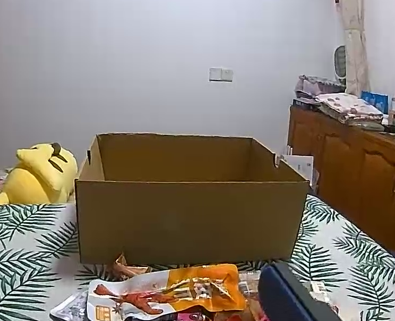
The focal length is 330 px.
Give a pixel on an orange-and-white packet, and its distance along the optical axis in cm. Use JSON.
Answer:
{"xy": [168, 292], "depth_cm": 32.3}

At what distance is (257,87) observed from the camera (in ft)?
7.785

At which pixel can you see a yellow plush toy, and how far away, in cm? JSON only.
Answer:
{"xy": [41, 176], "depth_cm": 97.4}

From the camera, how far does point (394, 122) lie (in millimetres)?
1755

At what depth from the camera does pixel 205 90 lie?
2.276m

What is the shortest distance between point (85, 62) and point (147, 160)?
163.7 centimetres

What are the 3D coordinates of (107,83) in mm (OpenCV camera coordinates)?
(-576, -507, 2076)

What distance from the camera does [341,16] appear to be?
2305mm

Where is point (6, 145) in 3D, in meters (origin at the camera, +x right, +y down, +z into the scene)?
(-1.294, -0.112, 1.990)

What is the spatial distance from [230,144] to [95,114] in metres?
1.668

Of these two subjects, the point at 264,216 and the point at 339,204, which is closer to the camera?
the point at 264,216

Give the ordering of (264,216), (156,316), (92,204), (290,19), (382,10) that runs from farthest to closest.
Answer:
(290,19) > (382,10) > (264,216) > (92,204) > (156,316)

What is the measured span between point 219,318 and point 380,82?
2.214m

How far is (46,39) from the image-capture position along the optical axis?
6.139 feet

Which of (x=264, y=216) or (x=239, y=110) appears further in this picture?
(x=239, y=110)

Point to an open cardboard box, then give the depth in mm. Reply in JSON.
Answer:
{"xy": [189, 211], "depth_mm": 408}

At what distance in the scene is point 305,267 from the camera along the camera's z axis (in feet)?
1.456

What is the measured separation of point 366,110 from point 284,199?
1755 millimetres

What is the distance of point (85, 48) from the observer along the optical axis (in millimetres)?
1965

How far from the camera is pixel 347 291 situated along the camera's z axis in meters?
0.395
